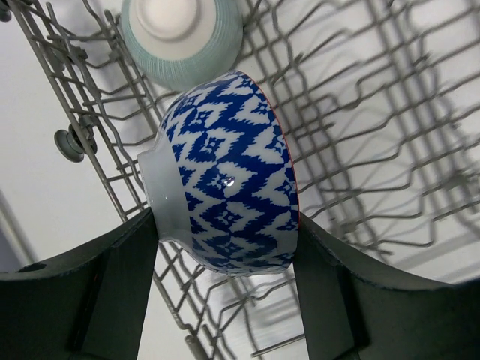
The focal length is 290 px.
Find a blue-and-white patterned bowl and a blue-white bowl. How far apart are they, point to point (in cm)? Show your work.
Blue-and-white patterned bowl: pixel (217, 169), depth: about 11.6 cm
Blue-white bowl: pixel (184, 43), depth: about 23.3 cm
Offset across the image: about 11.1 cm
Depth offset = 23.3 - 11.6 = 11.7 cm
Total distance = sqrt(offset across the image^2 + depth offset^2) = sqrt(11.1^2 + 11.7^2) = 16.1 cm
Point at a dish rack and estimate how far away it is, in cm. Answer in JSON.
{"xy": [369, 82], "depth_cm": 28.9}
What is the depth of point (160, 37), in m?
0.224
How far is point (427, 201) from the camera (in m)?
0.301
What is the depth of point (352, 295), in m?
0.069
